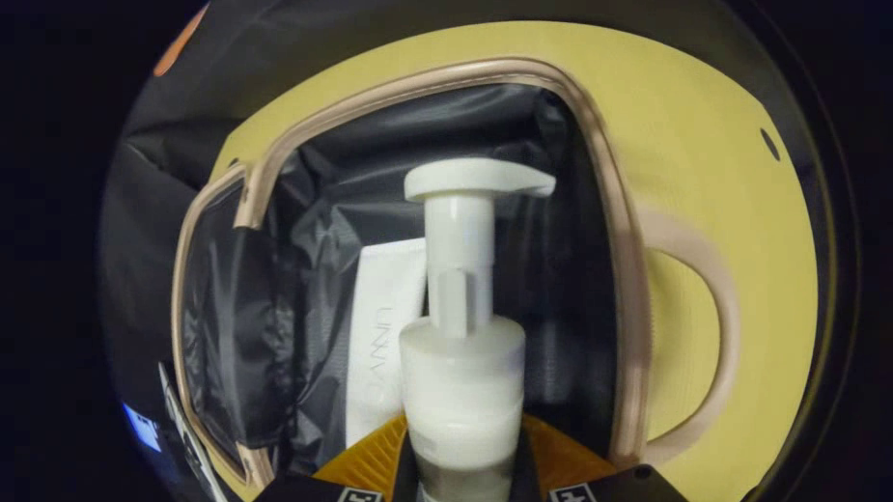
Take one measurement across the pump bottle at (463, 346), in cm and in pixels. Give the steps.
Real size ~ 4.3 cm
Endpoints: (400, 337), (524, 355)
Size in the image = sqrt((524 - 400)**2 + (355 - 337)**2) = 125 px
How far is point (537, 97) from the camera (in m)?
0.16
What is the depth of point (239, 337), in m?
0.20
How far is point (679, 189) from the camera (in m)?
0.18
